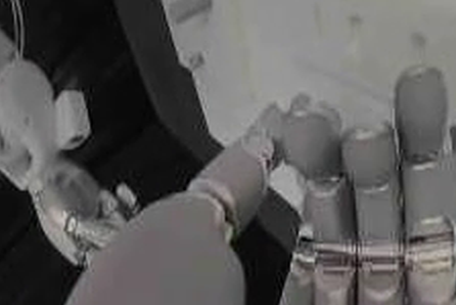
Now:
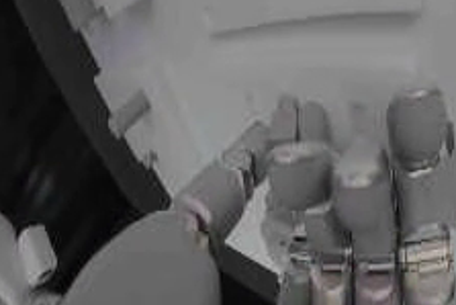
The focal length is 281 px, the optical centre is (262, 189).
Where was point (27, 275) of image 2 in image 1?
[58, 136]
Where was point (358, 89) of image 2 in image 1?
[423, 22]
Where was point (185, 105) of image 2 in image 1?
[248, 9]
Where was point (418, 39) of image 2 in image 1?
out of view
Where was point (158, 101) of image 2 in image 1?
[221, 1]
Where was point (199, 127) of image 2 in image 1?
[257, 34]
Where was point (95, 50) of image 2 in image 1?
out of view
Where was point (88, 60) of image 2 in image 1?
out of view
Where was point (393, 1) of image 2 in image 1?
out of view
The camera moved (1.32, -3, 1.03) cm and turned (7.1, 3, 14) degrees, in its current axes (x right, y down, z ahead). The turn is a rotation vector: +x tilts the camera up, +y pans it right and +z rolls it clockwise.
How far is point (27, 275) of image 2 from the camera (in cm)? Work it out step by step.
Match in image 1: (58, 136)
Lens distortion: too large to triangulate
Depth: about 22.6 cm
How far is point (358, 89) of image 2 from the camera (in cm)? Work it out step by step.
Match in image 1: (423, 22)
Lens distortion: too large to triangulate
Depth: about 11.1 cm
